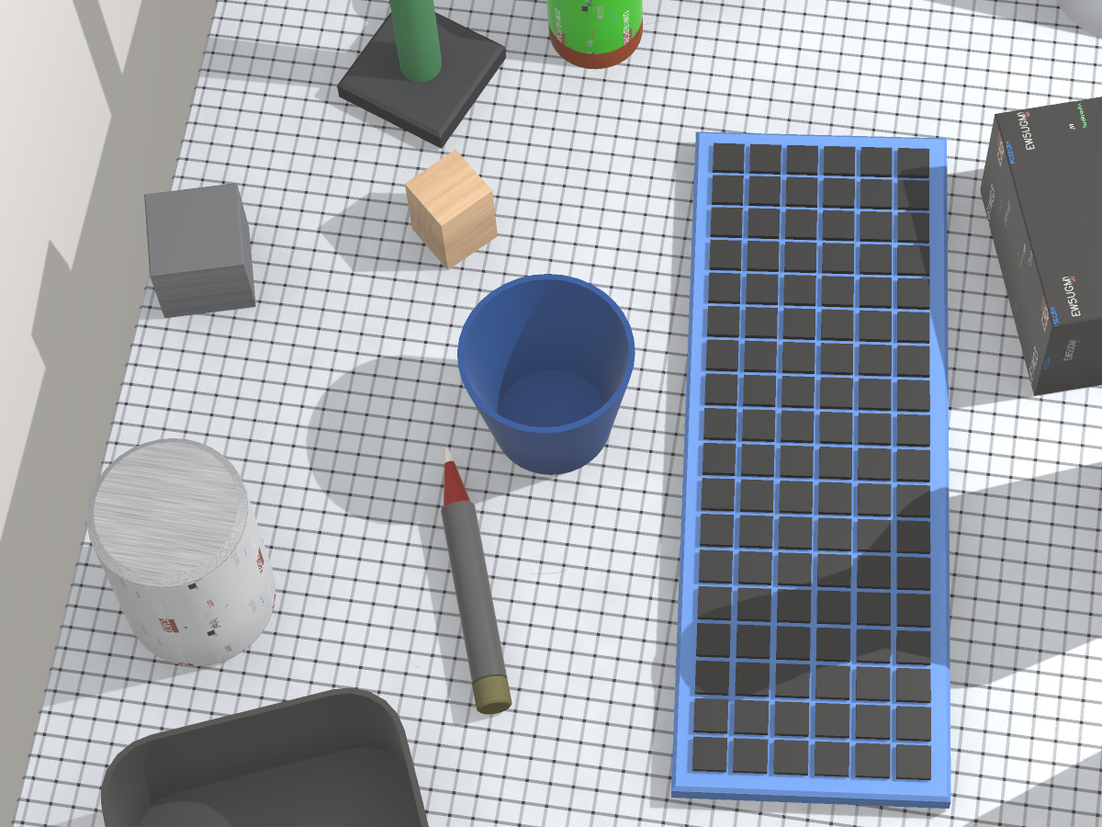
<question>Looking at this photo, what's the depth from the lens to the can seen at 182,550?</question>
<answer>Around 1.30 meters.</answer>
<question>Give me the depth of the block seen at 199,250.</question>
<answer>I'd say 1.43 meters.</answer>
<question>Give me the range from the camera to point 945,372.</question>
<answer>About 1.43 meters.</answer>
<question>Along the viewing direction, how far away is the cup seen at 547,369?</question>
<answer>1.45 meters.</answer>
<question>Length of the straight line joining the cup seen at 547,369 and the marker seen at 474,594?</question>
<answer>I'd say 0.13 meters.</answer>
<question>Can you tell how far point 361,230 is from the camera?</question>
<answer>Its depth is about 1.49 meters.</answer>
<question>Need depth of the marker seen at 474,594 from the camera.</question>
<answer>Approximately 1.38 meters.</answer>
